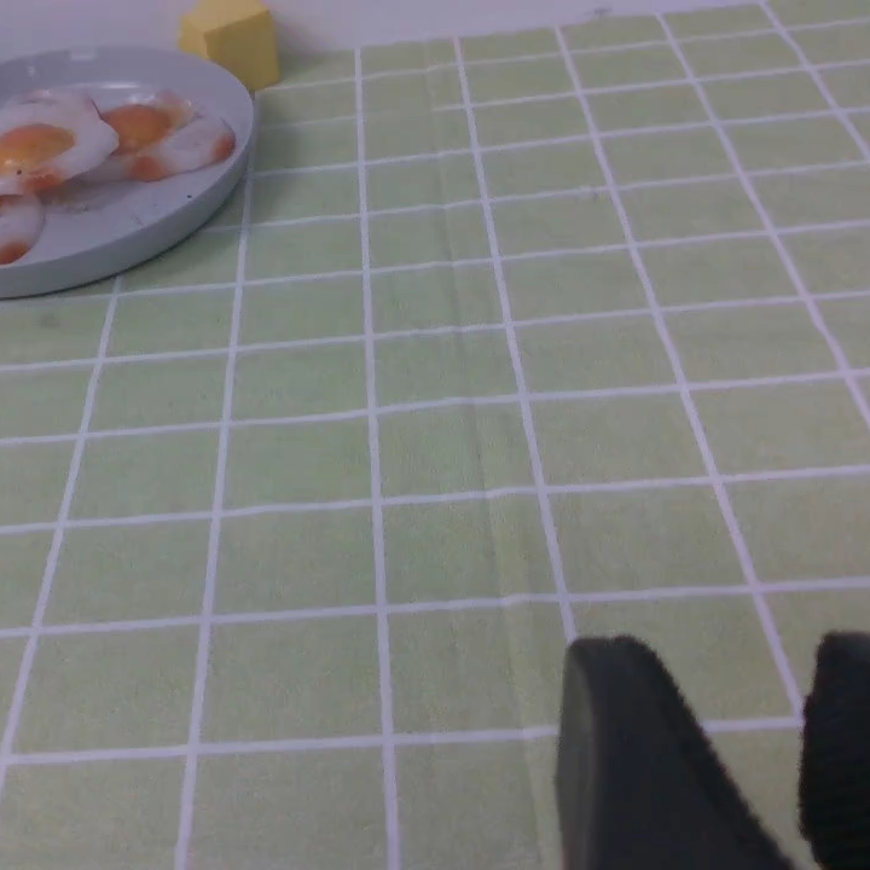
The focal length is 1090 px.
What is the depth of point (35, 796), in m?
0.271
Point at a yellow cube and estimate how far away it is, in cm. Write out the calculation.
Position in the image: (213, 40)
Edges: (179, 45), (276, 45)
Apparent size = 276 − 179 = 97 px
Real size ≈ 4.7 cm
Distance = focal length × real size ÷ apparent size = 1090 × 4.7 ÷ 97 = 52.8 cm
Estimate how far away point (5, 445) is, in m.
0.369
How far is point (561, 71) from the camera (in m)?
0.511
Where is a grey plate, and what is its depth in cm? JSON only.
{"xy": [138, 219], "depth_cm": 46.0}
